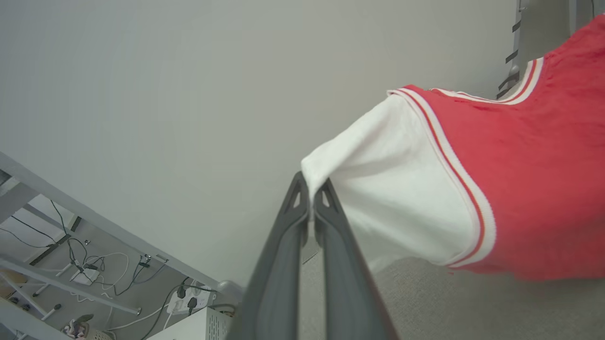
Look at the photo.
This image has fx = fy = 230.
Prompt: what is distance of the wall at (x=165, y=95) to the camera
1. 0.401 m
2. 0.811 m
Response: 1.

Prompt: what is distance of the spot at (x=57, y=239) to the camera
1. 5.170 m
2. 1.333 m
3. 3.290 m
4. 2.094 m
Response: 4.

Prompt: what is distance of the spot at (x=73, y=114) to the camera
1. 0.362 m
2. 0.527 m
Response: 1.

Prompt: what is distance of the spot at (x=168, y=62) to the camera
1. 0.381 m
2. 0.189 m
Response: 1.

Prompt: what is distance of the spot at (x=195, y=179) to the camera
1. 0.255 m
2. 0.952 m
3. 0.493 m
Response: 3.

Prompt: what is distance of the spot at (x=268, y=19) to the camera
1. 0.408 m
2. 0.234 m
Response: 1.

